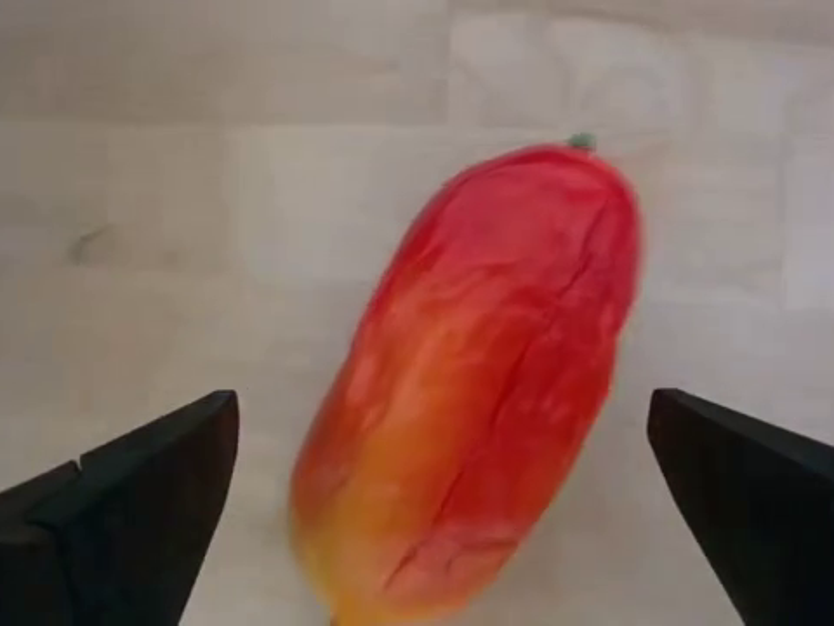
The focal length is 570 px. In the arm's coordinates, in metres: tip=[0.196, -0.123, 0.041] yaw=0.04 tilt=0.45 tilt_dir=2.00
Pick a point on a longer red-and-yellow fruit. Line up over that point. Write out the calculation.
Longer red-and-yellow fruit: at (464, 400)
Where the gripper would land: (444, 412)
Offset right in the picture ≈ 0.004 m
Offset up in the picture ≈ 0.003 m
Picture right, in the arm's axes = (cos(yaw), sin(yaw)) = (cos(0.04), sin(0.04)) = (0.999, 0.040)
Picture up, in the arm's axes = (-sin(yaw), cos(yaw)) = (-0.040, 0.999)
Move = offset right · picture right + offset up · picture up = 0.004 · (0.999, 0.040) + 0.003 · (-0.040, 0.999) = (0.004, 0.003) m
Target = tip + move = (0.196, -0.123) + (0.004, 0.003) = (0.200, -0.120) m
Distance to move = √(0.004² + 0.003²) = 0.005 m
Lined up before moving (within 0.02 m)? 0.005 < 0.02, so yes
